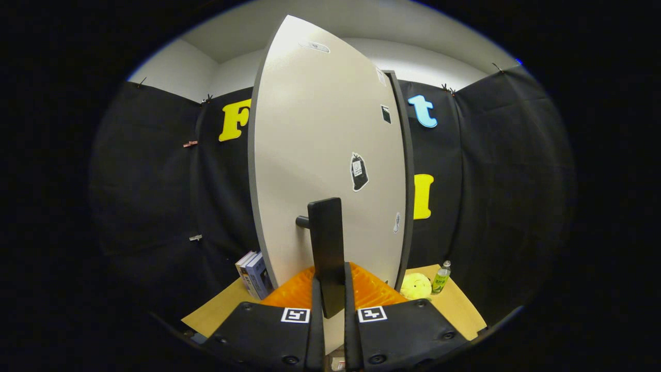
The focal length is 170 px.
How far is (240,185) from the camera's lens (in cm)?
82.9

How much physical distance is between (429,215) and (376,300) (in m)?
0.996

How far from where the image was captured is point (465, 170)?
827 mm

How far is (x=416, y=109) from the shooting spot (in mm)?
821

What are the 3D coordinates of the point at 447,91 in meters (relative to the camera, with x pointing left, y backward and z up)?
(-0.800, -0.768, 0.813)

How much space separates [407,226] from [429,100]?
99.2cm

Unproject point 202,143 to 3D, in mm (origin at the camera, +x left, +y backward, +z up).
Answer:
(868, -823, 374)

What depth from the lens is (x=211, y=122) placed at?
820mm

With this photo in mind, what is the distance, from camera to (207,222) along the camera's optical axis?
82.0 centimetres

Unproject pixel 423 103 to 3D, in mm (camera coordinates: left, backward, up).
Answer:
(-557, -808, 642)

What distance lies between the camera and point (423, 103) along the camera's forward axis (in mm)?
807

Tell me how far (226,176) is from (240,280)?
2.215 ft

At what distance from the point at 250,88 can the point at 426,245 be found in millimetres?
1640

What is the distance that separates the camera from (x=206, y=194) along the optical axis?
82.1cm

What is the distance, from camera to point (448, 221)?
89.5 centimetres

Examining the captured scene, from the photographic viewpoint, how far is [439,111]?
2.650 ft

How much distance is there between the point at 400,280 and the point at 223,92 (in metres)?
1.565

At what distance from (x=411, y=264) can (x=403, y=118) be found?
1.041 meters
